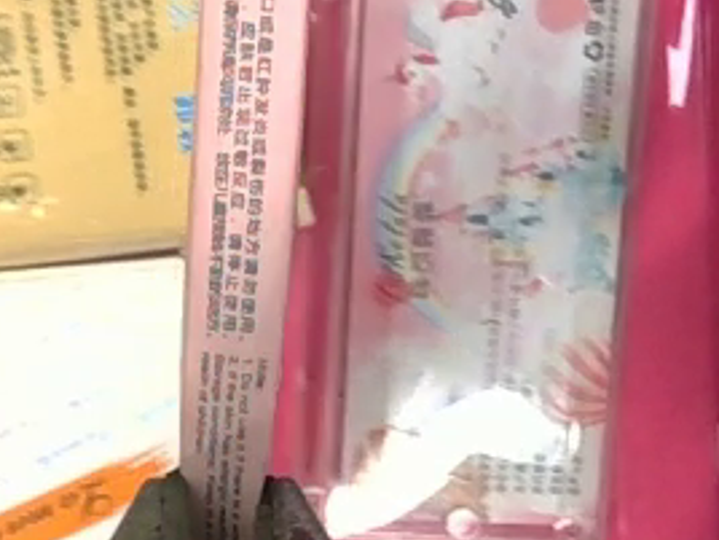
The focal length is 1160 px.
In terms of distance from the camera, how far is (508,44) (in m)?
0.224

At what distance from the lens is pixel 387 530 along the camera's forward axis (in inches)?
8.91

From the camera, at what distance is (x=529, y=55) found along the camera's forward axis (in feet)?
0.737

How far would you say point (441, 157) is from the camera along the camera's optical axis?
8.80 inches

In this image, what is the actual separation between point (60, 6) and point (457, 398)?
0.336 feet

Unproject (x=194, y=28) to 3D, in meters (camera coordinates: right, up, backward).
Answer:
(-0.028, 0.040, -0.198)

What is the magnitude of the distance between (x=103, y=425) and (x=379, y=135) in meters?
0.076

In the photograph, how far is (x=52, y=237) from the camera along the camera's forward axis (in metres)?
0.199

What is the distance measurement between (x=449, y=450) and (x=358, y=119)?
0.065 m

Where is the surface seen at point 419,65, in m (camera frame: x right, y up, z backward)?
(0.010, 0.038, -0.222)

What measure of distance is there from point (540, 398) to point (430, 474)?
2.6 cm

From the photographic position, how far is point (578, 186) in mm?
227

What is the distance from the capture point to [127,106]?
0.650ft

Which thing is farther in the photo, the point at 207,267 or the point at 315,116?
the point at 315,116

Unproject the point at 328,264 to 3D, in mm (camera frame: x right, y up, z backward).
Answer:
(-6, 1, -222)

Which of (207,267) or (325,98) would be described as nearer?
(207,267)

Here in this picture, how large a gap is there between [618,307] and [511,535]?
49mm

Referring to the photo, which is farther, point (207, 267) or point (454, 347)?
point (454, 347)

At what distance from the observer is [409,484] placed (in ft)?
0.741

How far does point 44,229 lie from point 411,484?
0.086 metres

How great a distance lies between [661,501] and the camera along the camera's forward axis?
0.241m
